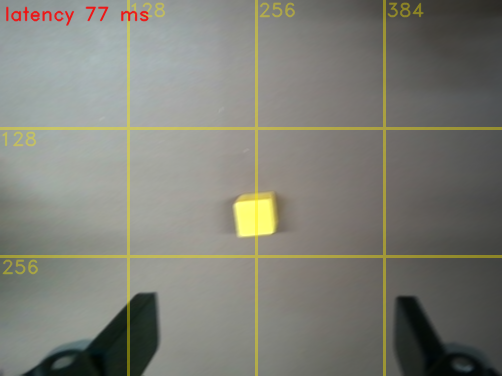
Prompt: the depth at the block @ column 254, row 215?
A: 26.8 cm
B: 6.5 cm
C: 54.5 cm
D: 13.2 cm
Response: C

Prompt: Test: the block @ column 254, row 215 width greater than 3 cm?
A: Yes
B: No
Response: A

